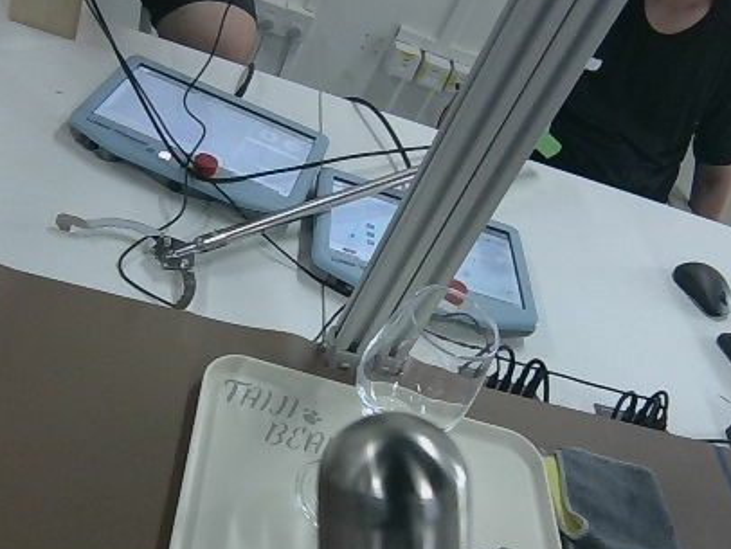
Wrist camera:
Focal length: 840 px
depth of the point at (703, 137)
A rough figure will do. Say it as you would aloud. one hundred seventy-seven centimetres
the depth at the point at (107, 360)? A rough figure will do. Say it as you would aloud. sixty-four centimetres
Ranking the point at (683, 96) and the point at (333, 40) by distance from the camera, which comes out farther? the point at (333, 40)
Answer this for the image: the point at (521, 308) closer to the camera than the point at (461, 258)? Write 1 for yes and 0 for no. 0
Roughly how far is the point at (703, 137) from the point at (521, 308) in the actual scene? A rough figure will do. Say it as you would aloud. ninety-three centimetres
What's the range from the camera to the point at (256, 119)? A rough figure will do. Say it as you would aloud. one hundred seventeen centimetres
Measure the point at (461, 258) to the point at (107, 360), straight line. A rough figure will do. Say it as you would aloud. twenty-nine centimetres
